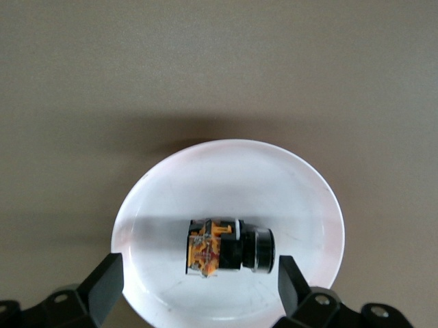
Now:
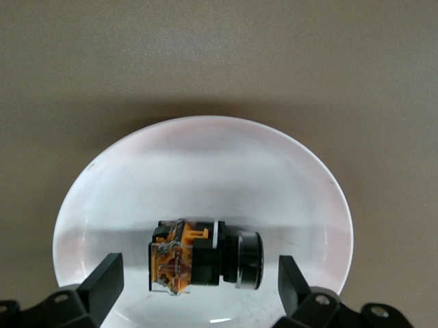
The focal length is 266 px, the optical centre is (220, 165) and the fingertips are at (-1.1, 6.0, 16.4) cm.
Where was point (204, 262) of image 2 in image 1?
[229, 251]
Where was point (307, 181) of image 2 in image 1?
[308, 188]
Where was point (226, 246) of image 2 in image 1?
[246, 238]
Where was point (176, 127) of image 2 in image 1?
[208, 147]
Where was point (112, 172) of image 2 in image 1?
[157, 181]
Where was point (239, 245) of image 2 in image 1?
[256, 238]
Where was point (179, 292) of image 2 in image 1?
[209, 275]
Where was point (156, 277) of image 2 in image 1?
[191, 263]
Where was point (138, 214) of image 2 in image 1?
[175, 214]
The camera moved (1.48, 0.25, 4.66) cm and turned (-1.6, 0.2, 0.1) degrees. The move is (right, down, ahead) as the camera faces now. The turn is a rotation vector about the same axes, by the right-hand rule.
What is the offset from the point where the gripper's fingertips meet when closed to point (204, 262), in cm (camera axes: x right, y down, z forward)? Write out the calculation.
Same point in image 1: (229, 251)
Lens distortion: small
Corrected for the turn = (229, 251) rotated by (1.6, -0.2, -0.1) degrees = (228, 243)
Disparity in x = 228 - 204 = 24 px
Pixels from centre = 228 - 220 = 8 px
Depth = (focal length * move right - pixels from centre * move ahead) / disparity = (266 * 1.48 - 8 * 4.66) / 24 = (393.68 - 37.28) / 24 = 356.4 / 24 = 14.8 cm
Right of the camera = (x - centre x) * depth / focal length = (204 - 220) * 14.8 / 266 = -0.9 cm
Down from the camera = (y - centre y) * depth / focal length = (262 - 165) * 14.8 / 266 = 5.4 cm
From the fingertips = (right, down, depth) - fingertips = (-0.9, 5.4, 14.8) - (-1.1, 6.0, 16.4) = (0.2, -0.6, -1.6) cm
Would the fingertips close on that exact spot? yes
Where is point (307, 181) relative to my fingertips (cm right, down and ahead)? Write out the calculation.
Same point in image 1: (308, 188)
Lens distortion: small
Corrected for the turn = (308, 188) rotated by (1.6, -0.2, -0.1) degrees = (307, 180)
Disparity in y = 180 - 181 = -1 px, too small to triangulate
Depth by eye: about 16.4 cm
Right of the camera = (x - centre x) * depth / focal length = (307 - 220) * 16.4 / 266 = 5.4 cm
Down from the camera = (y - centre y) * depth / focal length = (181 - 165) * 16.4 / 266 = 1.0 cm
From the fingertips = (right, down, depth) - fingertips = (5.4, 1.0, 16.4) - (-1.1, 6.0, 16.4) = (6.5, -5.0, 0.0) cm
Would the fingertips close on that exact spot? no
